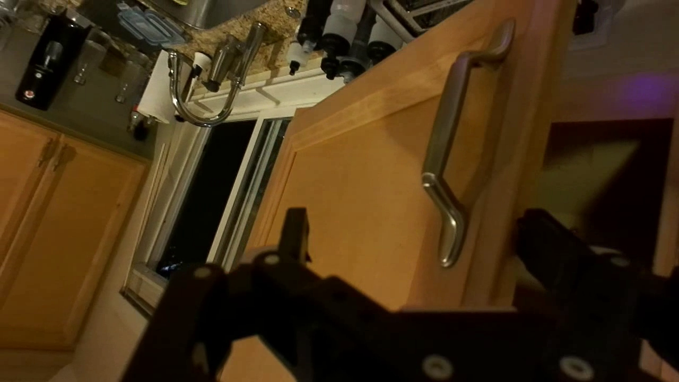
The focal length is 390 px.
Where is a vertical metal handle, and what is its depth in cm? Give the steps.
Position in the image: (48, 145)
Edge pixels: (41, 166), (50, 138)
Apparent span = √((50 - 41)² + (166 - 138)²) = 29 px
Real span ≈ 12.2 cm
Distance = focal length × real span / apparent span = 390 × 12.2 / 29 = 164.1 cm
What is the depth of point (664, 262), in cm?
23.5
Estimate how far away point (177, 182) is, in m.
1.778
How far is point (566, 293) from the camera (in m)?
0.127
